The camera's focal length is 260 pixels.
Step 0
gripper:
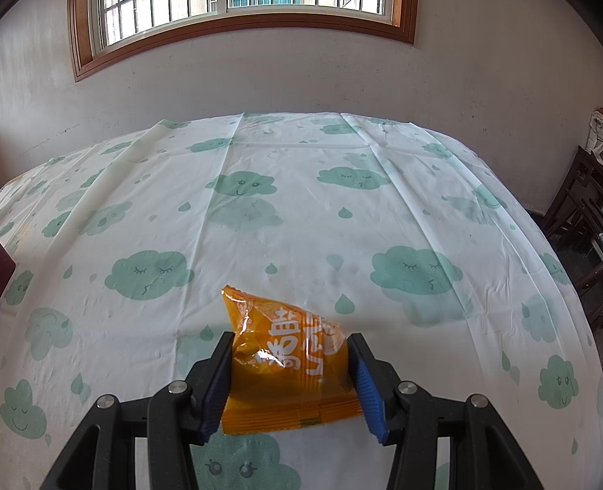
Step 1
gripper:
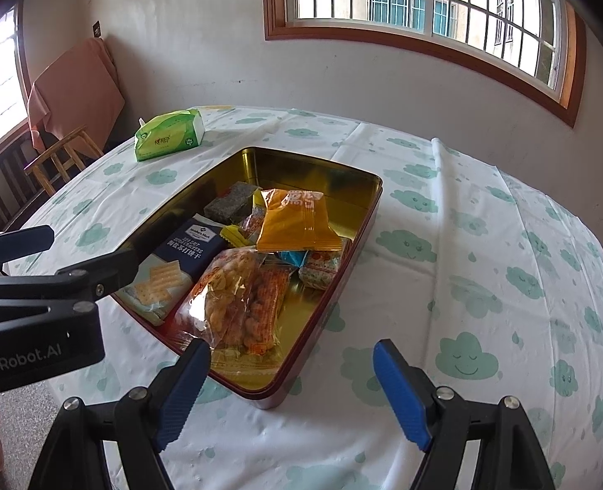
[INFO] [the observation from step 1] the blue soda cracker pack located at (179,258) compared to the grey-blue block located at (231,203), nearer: The blue soda cracker pack.
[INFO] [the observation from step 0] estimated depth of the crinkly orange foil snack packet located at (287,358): 3.4 inches.
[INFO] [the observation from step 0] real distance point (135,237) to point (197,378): 6.1 inches.
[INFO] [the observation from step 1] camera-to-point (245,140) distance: 16.9 inches.
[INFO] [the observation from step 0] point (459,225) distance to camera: 8.0 inches.
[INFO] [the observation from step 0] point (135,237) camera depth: 6.9 inches.
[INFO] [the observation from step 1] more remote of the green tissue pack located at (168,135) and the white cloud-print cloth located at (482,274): The green tissue pack.
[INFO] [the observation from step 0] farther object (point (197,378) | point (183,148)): Point (183,148).
